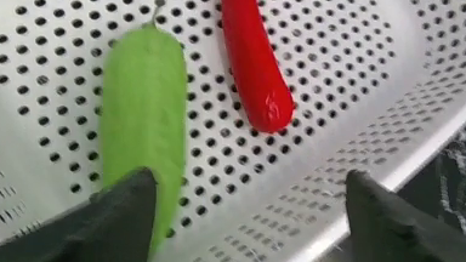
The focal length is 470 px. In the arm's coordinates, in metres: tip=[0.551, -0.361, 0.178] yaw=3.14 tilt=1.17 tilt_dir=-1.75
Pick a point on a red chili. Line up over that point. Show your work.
Red chili: pixel (262, 89)
Where the gripper would land: (172, 209)
Offset right in the picture ≈ 0.051 m
Offset up in the picture ≈ 0.075 m
Picture right, in the arm's axes = (cos(yaw), sin(yaw)) = (cos(3.14), sin(3.14)) = (-1.000, 0.002)
Picture up, in the arm's axes = (-sin(yaw), cos(yaw)) = (-0.002, -1.000)
Move = offset right * picture right + offset up * picture up = 0.051 * (-1.000, 0.002) + 0.075 * (-0.002, -1.000) = (-0.051, -0.075) m
Goal = tip + move = (0.551, -0.361) + (-0.051, -0.075) = (0.500, -0.436) m
Distance to move = sqrt((-0.051)^2 + (-0.075)^2) = 0.091 m
Lined up before the move (within 0.02 m)? 0.091 >= 0.02, so no
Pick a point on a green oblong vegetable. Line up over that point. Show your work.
Green oblong vegetable: pixel (146, 79)
Where the gripper would land: (172, 209)
Offset right in the picture ≈ -0.021 m
Offset up in the picture ≈ 0.066 m
Picture right, in the arm's axes = (cos(yaw), sin(yaw)) = (cos(3.14), sin(3.14)) = (-1.000, 0.002)
Picture up, in the arm's axes = (-sin(yaw), cos(yaw)) = (-0.002, -1.000)
Move = offset right * picture right + offset up * picture up = -0.021 * (-1.000, 0.002) + 0.066 * (-0.002, -1.000) = (0.021, -0.066) m
Goal = tip + move = (0.551, -0.361) + (0.021, -0.066) = (0.572, -0.427) m
Distance to move = sqrt(0.021^2 + (-0.066)^2) = 0.069 m
Lined up before the move (within 0.02 m)? 0.069 >= 0.02, so no
